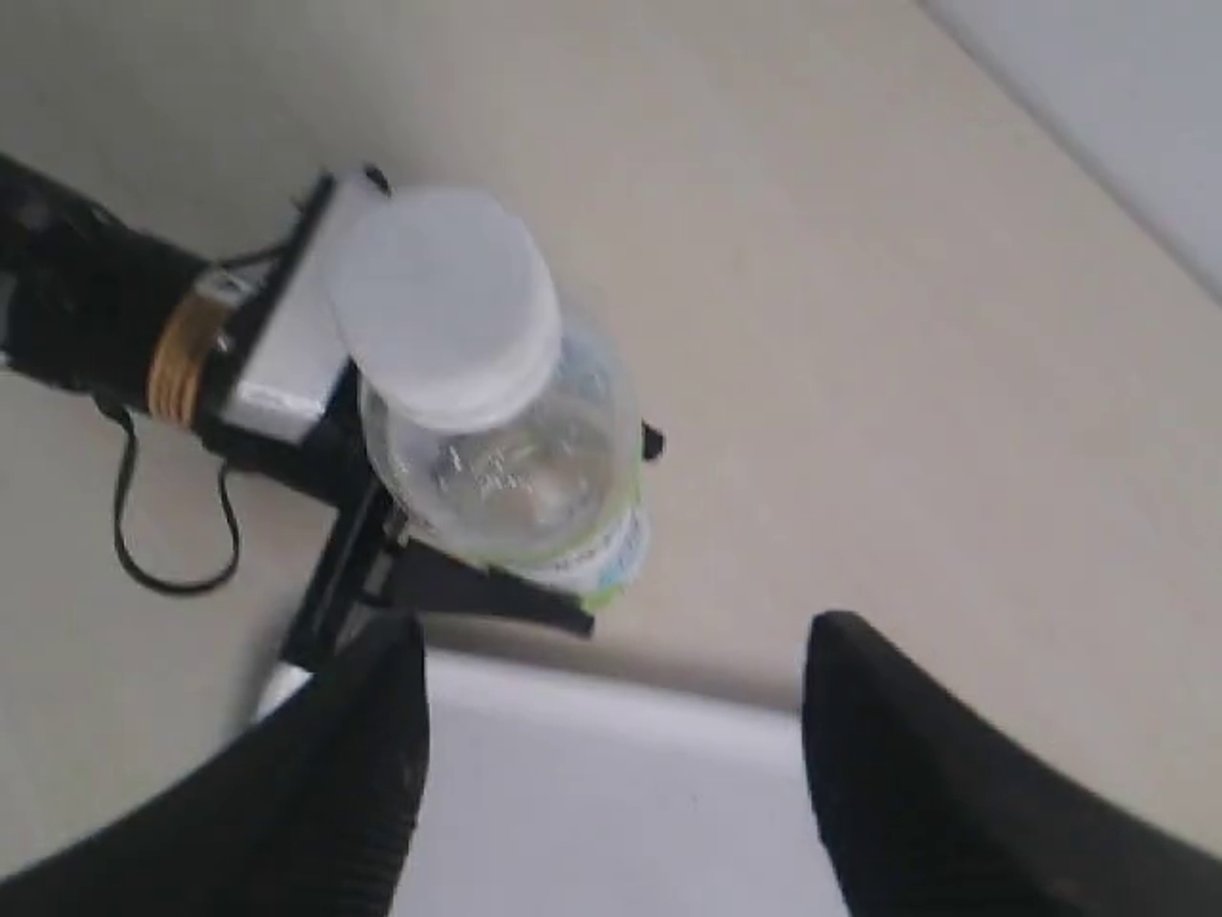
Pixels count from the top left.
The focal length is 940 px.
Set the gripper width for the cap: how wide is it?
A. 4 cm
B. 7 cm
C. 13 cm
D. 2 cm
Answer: A
